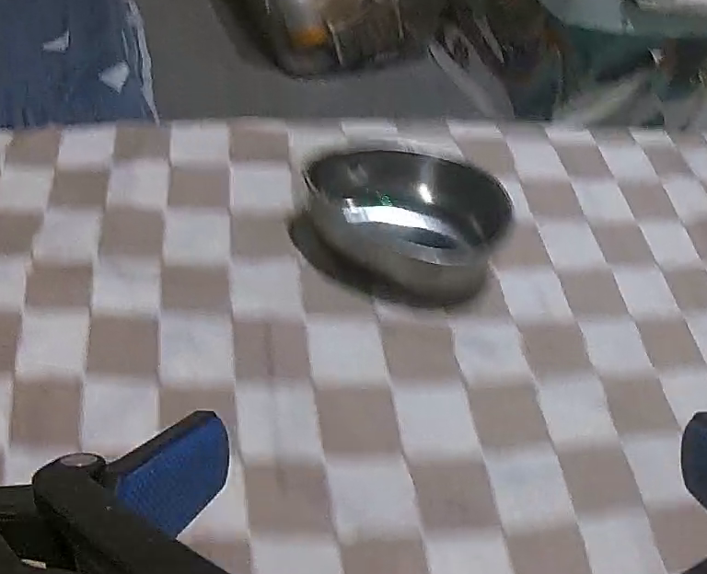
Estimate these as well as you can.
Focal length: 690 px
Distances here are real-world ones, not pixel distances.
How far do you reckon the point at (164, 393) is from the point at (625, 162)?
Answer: Approximately 14.3 inches.
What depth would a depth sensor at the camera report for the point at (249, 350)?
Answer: Approximately 13.6 inches.
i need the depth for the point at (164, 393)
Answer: Approximately 12.8 inches.
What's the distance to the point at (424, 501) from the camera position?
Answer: Approximately 12.0 inches.
